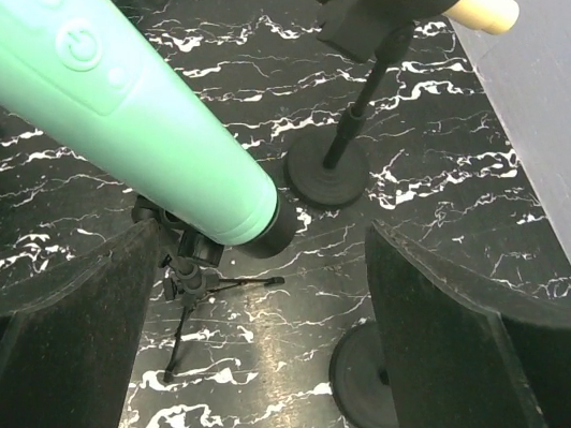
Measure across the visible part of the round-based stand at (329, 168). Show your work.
Real span ~ 11.1 cm
Opposite edges: (284, 168), (368, 168)
Span in the image = 368 - 284 = 84 px
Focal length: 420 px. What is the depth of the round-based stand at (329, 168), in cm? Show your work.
Distance = focal length * real span / span in the image = 420 * 11.1 / 84 = 55.5 cm
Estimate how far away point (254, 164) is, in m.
0.147
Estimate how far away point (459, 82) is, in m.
0.623
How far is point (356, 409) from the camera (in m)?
0.431
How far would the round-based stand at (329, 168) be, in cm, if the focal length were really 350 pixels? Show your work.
Distance = focal length * real span / span in the image = 350 * 11.1 / 84 = 46.2 cm
